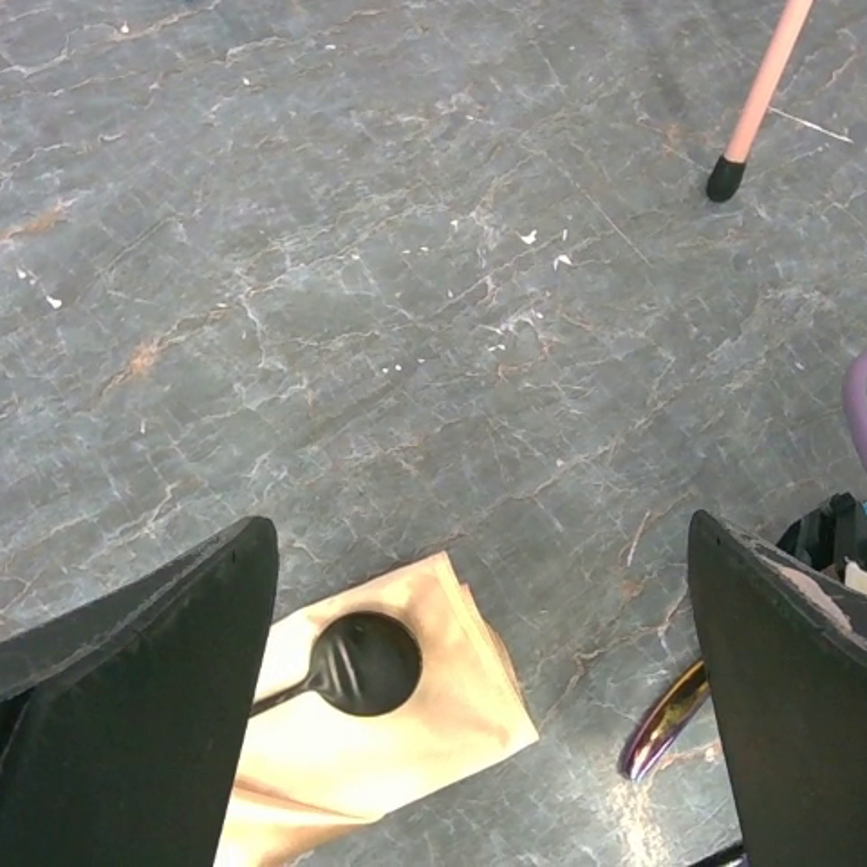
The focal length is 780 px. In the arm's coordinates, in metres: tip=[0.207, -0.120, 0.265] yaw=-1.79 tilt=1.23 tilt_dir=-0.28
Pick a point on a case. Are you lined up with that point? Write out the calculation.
Case: pixel (432, 732)
Where the gripper would land if lowered vertically: (403, 638)
Gap right in the image ~ 0.015 m
Gap up in the image ~ -0.042 m
Image right, in the arm's axes = (cos(yaw), sin(yaw)) = (cos(-1.79), sin(-1.79)) = (-0.217, -0.976)
Image up, in the arm's axes = (-sin(yaw), cos(yaw)) = (0.976, -0.217)
Move = gap right * image right + gap up * image up = 0.015 * (-0.217, -0.976) + (-0.042) * (0.976, -0.217) = (-0.044, -0.006) m
Goal = tip + move = (0.207, -0.120) + (-0.044, -0.006) = (0.163, -0.126) m
Distance to move = sqrt((-0.044)**2 + (-0.006)**2) = 0.044 m
Lined up (within 0.02 m)? 0.044 >= 0.02, so no
